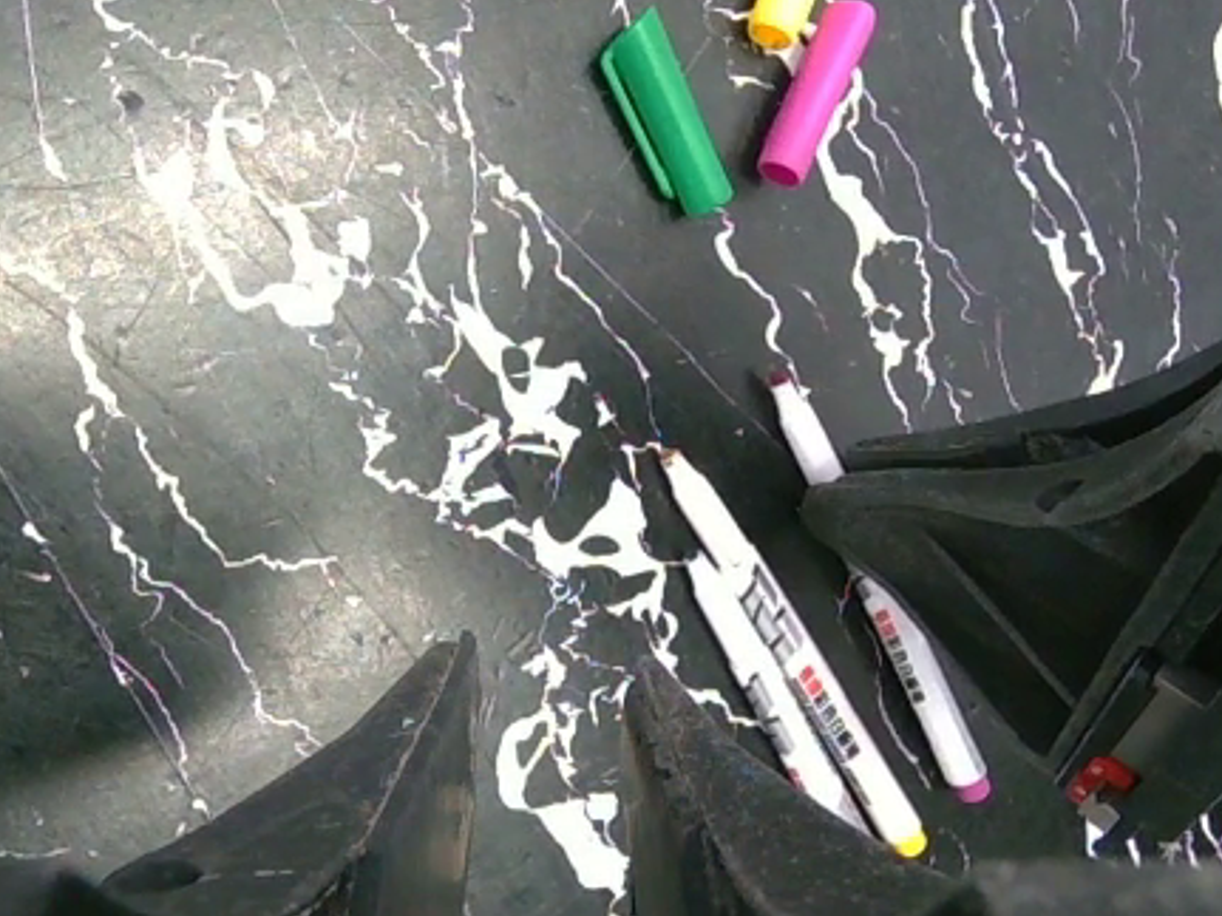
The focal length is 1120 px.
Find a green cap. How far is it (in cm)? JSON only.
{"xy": [645, 75], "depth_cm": 22.4}
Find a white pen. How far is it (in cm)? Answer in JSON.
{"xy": [954, 727], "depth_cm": 28.8}
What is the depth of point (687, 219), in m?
0.24
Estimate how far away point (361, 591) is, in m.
0.22
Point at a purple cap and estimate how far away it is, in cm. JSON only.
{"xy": [834, 55], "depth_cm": 24.2}
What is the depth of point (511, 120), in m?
0.22
